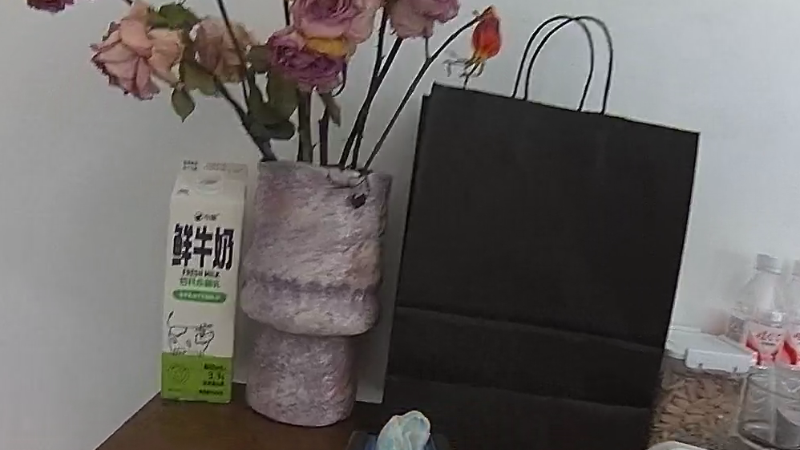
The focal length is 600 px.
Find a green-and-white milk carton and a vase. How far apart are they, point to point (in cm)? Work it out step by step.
Green-and-white milk carton: at (207, 205), depth ≈ 53.4 cm
Vase: at (314, 260), depth ≈ 51.0 cm
Difference in the image plane ≈ 11.9 cm
Depth difference = 53.4 - 51.0 = 2.4 cm
Straight-line distance = √(difference in the image plane² + depth difference²) = √(11.9² + 2.4²) = 12.1 cm
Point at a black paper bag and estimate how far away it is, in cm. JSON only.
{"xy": [546, 220], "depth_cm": 51.6}
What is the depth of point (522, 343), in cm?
52.9
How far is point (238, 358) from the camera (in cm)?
59.4
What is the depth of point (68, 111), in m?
0.611
